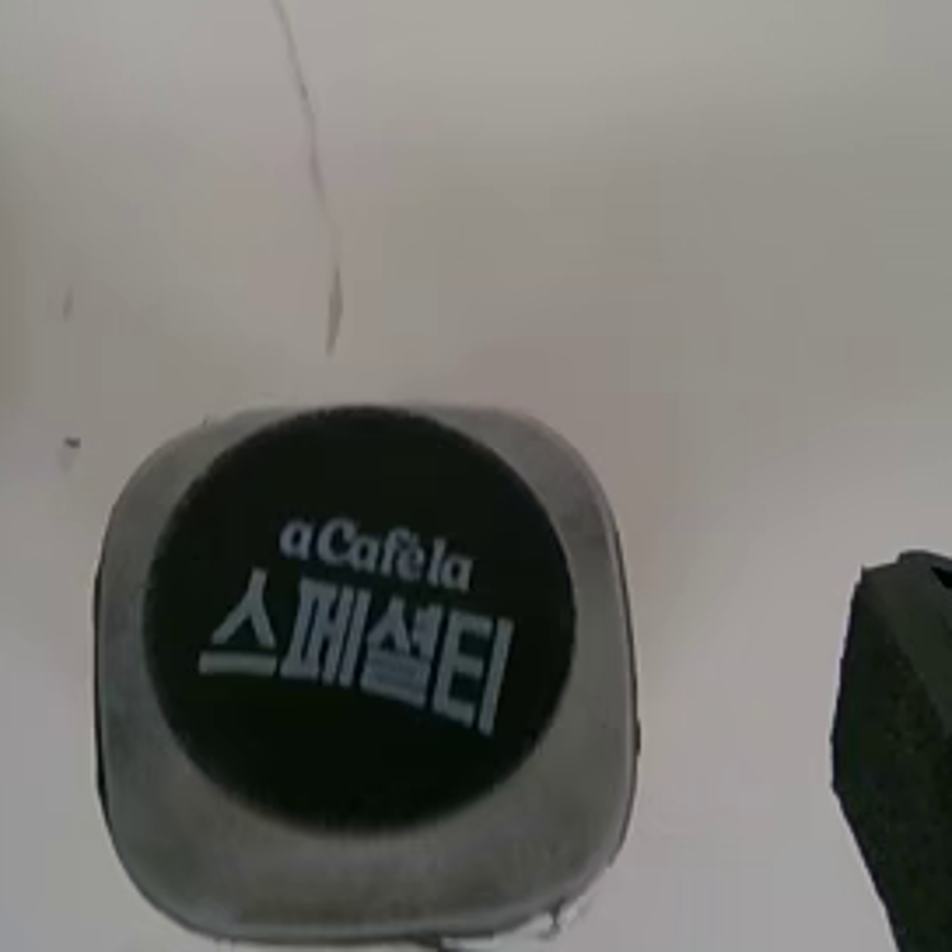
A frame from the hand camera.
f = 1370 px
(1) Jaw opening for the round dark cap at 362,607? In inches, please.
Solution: 1.5 inches.
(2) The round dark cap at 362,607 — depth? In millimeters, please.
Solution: 120 millimeters.
